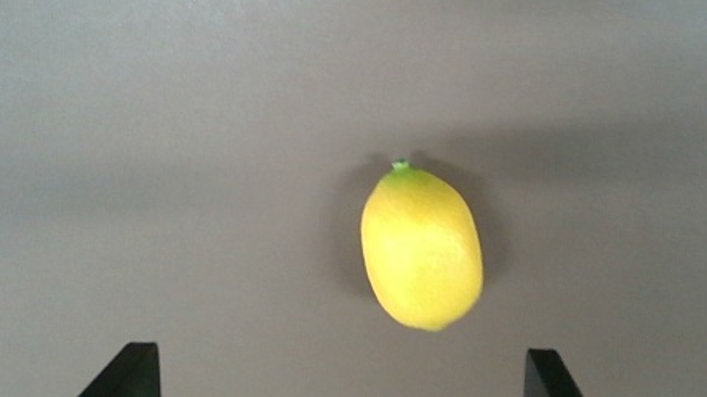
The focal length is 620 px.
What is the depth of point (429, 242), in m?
0.307
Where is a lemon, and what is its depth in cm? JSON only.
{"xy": [418, 232], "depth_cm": 30.7}
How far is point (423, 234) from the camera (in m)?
0.307
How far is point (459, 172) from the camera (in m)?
0.358
